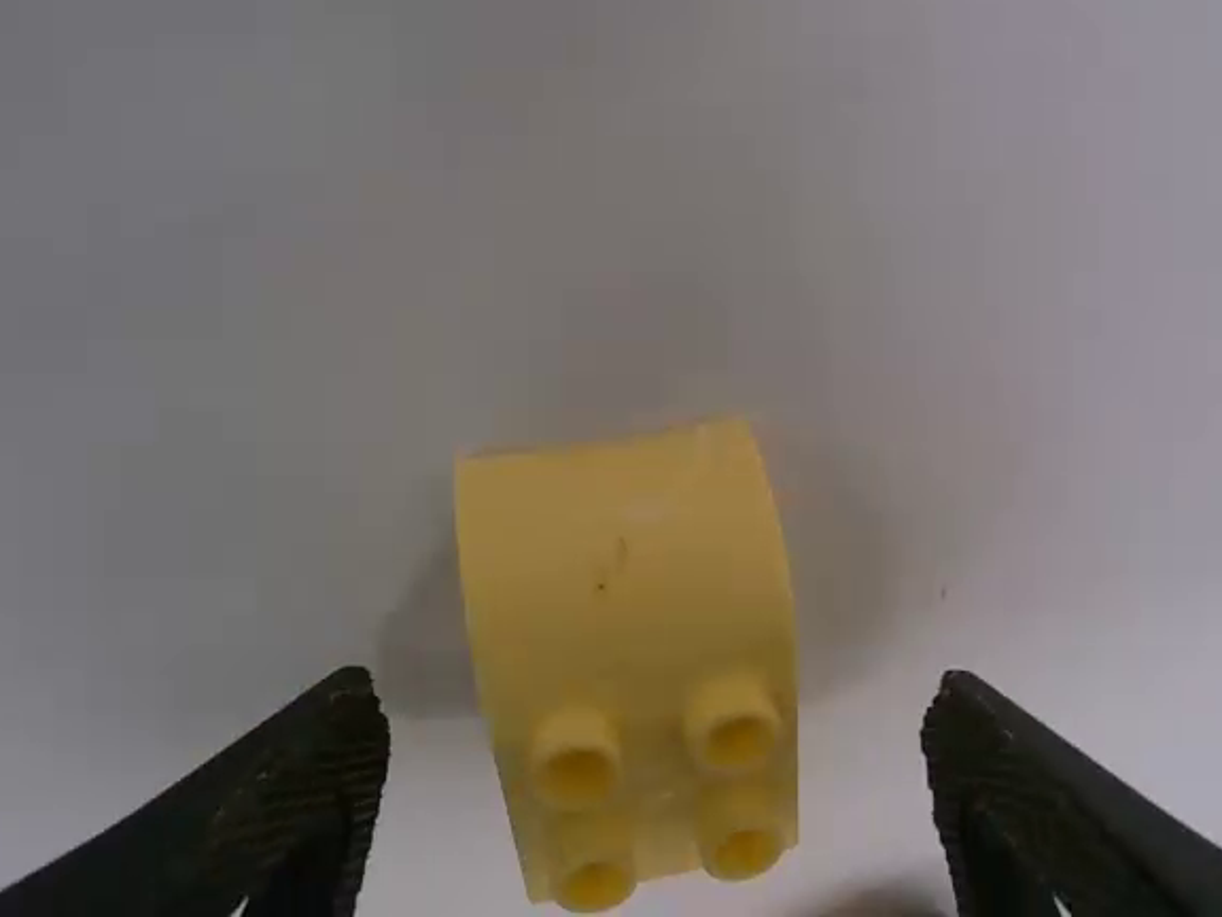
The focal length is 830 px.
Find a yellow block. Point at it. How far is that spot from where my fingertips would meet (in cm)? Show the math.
Where the fingertips would meet: pixel (652, 716), depth: about 9.5 cm
Yellow block: pixel (626, 578), depth: about 7.8 cm
Forward = object depth - fingertip depth = 7.8 - 9.5 = -1.7 cm
Right of the fingertips: about -0.2 cm
Down from the fingertips: about -1.9 cm
Straight-line distance = sqrt(forward^2 + right^2 + down^2) = sqrt((-1.7)^2 + (-0.2)^2 + (-1.9)^2) = 2.6 cm
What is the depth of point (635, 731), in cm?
7.8
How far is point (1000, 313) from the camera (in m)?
0.093
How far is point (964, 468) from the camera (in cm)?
10.2
